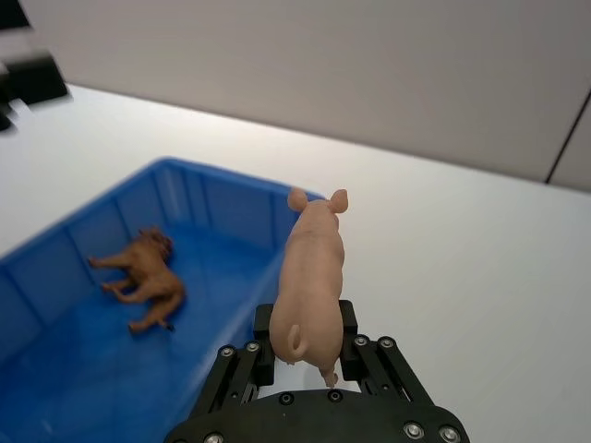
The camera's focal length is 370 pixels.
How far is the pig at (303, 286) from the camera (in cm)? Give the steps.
True size ~ 2.7 cm
Edge pixels: (279, 286), (341, 288)
Apparent size = sqrt((341 - 279)**2 + (288 - 286)**2) = 62 px
Distance from the camera = focal length * true size / apparent size = 370 * 2.7 / 62 = 16.1 cm
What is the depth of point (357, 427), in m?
0.100
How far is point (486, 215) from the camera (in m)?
0.396
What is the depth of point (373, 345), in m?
0.146
